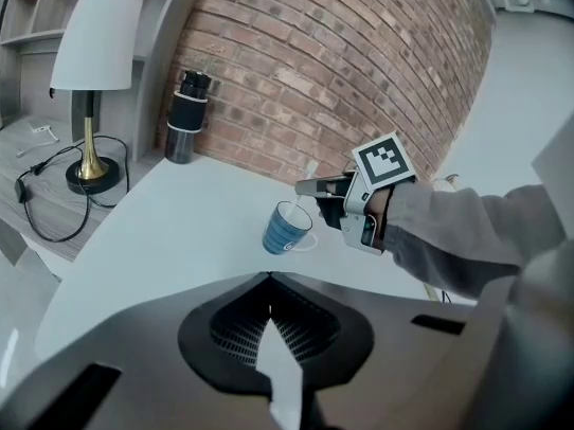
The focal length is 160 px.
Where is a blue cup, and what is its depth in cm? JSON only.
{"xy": [289, 225], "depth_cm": 26.2}
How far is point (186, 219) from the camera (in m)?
0.297
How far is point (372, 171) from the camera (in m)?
0.183
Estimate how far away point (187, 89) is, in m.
0.314
